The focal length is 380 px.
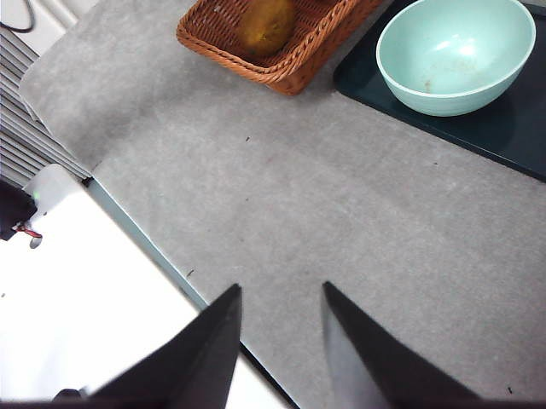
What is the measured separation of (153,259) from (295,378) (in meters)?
0.191

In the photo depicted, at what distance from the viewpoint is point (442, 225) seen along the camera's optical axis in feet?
1.024

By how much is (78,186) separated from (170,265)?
0.193 meters

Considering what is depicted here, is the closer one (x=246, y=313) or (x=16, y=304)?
(x=246, y=313)

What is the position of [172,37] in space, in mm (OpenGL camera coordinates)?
(-155, 241, -561)

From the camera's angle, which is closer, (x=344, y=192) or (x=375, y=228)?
(x=375, y=228)

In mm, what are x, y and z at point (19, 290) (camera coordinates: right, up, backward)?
(-297, -100, -439)

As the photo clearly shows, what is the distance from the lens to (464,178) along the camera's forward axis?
323mm

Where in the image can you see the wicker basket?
[299,64]

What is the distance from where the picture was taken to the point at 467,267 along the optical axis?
0.958ft

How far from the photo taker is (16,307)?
429 mm

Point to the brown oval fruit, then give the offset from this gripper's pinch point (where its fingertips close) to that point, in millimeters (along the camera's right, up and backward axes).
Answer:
(266,25), offset (-15, 223, -296)

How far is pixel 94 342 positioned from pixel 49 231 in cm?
16.8

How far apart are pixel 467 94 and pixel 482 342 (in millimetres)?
181

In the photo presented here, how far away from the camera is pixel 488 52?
0.353m

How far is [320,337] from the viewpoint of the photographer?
0.306 meters

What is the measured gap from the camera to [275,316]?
1.070 feet

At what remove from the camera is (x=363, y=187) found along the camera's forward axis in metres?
0.351

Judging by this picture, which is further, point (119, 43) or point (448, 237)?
point (119, 43)
